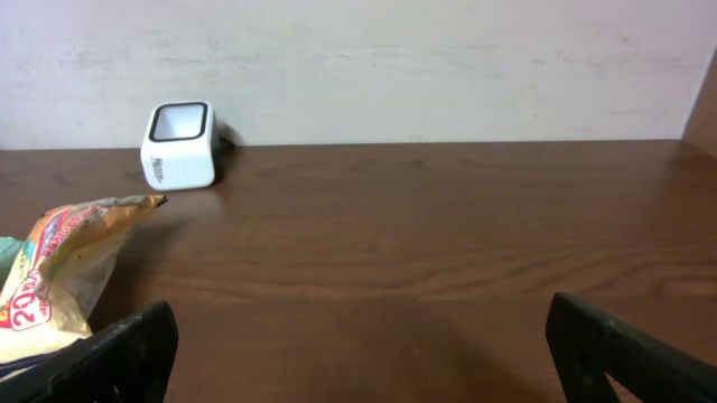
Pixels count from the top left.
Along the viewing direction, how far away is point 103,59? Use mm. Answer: 539 millimeters from the camera.
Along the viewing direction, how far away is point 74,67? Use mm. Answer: 545 millimeters from the camera.
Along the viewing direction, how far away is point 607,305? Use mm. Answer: 309 millimeters from the camera.
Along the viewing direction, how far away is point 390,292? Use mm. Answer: 326 millimeters from the camera.
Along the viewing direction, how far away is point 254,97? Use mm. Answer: 571 millimeters from the camera.
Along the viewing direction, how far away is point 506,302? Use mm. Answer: 314 millimeters from the camera.
